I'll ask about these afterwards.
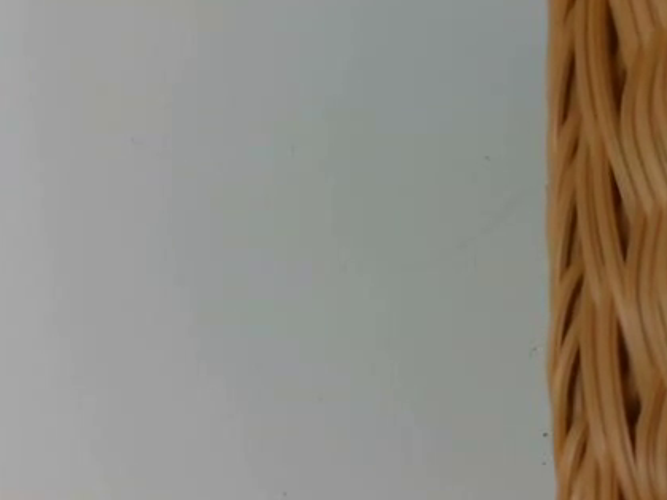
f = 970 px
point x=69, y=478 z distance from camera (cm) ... 26
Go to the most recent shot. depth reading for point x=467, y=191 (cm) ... 29
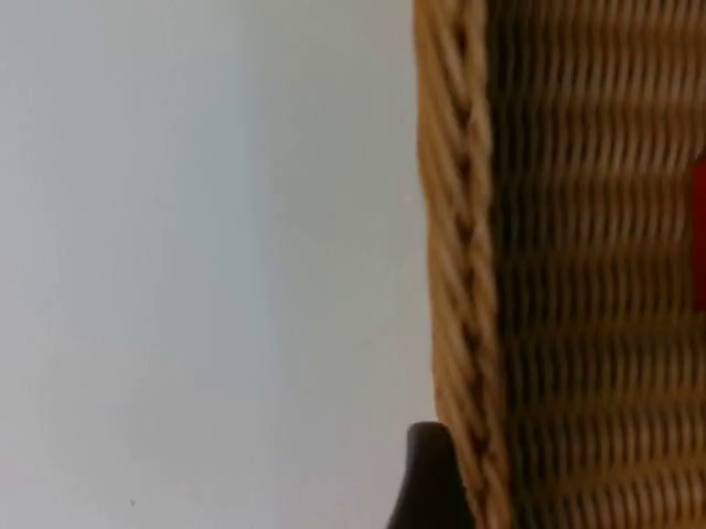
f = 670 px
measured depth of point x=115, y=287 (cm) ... 21
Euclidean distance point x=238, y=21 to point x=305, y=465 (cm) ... 15
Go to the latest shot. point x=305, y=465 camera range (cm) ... 23
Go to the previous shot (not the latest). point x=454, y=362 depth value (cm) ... 29
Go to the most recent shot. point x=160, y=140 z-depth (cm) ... 22
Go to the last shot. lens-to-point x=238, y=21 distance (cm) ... 22
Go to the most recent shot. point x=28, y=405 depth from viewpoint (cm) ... 21
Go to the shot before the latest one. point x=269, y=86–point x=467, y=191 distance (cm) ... 7
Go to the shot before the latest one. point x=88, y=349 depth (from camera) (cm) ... 27
